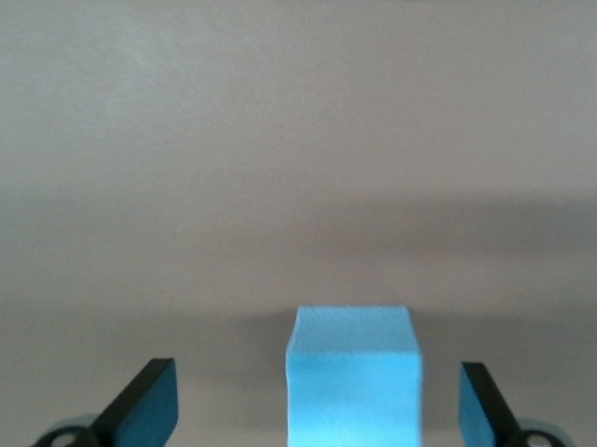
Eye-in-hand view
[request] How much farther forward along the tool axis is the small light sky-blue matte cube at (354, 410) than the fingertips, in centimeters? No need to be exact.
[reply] Roughly 4 cm ahead of the tips.
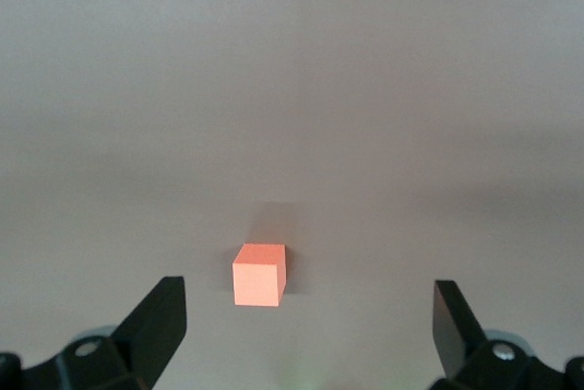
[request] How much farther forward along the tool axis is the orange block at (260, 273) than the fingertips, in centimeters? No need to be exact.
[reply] Roughly 38 cm ahead of the tips.
